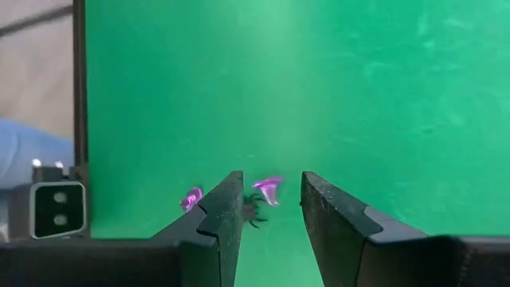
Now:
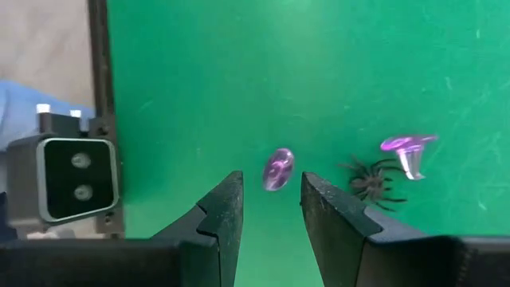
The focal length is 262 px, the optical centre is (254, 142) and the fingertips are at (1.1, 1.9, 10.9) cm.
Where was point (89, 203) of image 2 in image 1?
[64, 227]
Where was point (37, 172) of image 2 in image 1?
[29, 205]
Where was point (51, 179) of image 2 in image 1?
[38, 210]
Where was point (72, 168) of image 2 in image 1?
[53, 203]
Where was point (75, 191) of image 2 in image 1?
[54, 219]
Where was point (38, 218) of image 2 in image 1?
[27, 236]
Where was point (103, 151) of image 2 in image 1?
[77, 190]
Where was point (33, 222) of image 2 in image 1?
[23, 239]
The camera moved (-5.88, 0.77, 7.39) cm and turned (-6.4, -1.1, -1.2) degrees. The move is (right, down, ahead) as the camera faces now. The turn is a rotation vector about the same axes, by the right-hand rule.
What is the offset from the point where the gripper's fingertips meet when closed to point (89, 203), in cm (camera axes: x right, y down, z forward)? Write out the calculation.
Same point in image 1: (64, 227)
Lens distortion: small, but there's too little parallax to triangulate reliably
Estimated depth ~ 14.0 cm
Right of the camera = (x - centre x) * depth / focal length = (89 - 254) * 14.0 / 262 = -8.8 cm
Down from the camera = (y - centre y) * depth / focal length = (203 - 142) * 14.0 / 262 = 3.3 cm
From the fingertips = (right, down, depth) - fingertips = (-8.8, 3.3, 14.0) - (1.1, 1.9, 10.9) = (-9.9, 1.4, 3.1) cm
Between the fingers? no
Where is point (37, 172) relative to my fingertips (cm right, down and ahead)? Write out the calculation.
Same point in image 1: (29, 205)
Lens distortion: small
Without the rotation = (29, 205) rotated by (6.4, 1.1, 1.2) degrees = (41, 170)
Shift in x = 41 - 37 = 4 px, too small to triangulate
Estimated depth ~ 12.0 cm
Right of the camera ~ -10.1 cm
Down from the camera ~ 1.4 cm
From the fingertips = (right, down, depth) - fingertips = (-10.1, 1.4, 12.0) - (1.1, 1.9, 10.9) = (-11.2, -0.5, 1.1) cm
Between the fingers? no
